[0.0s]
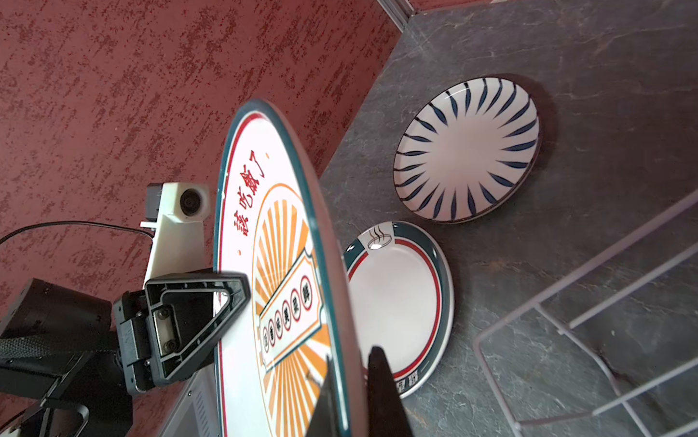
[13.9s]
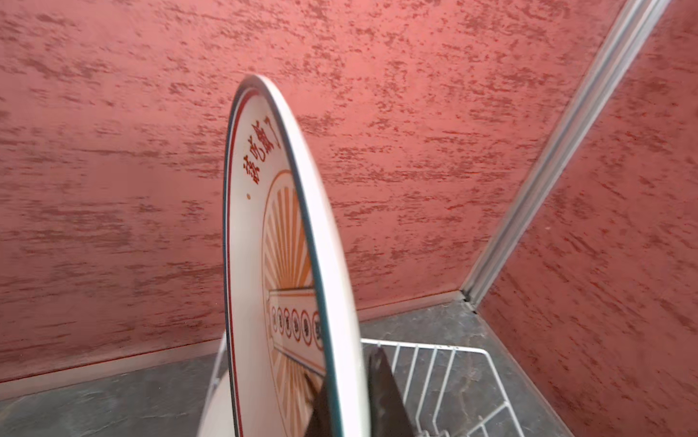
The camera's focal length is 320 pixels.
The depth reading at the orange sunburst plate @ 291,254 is 14.6cm.
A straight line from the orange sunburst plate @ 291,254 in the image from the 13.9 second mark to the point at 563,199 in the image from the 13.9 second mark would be 57.7cm long.
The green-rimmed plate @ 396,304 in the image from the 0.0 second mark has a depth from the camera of 41.2cm.
